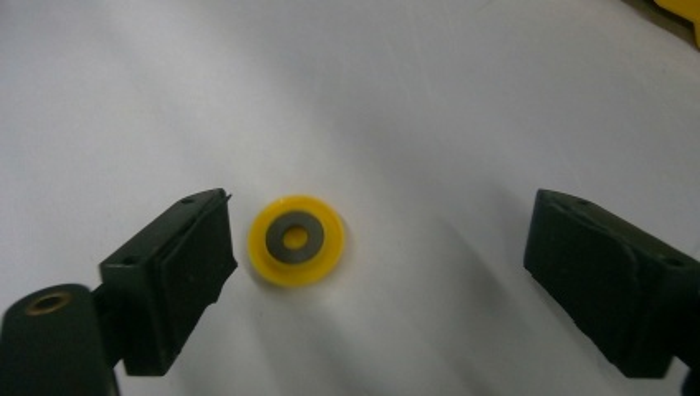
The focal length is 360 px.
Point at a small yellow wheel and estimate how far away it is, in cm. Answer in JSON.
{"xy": [294, 236], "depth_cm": 11.6}
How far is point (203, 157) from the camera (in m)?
0.130
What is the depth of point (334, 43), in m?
0.154
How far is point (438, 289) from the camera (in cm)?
10.8
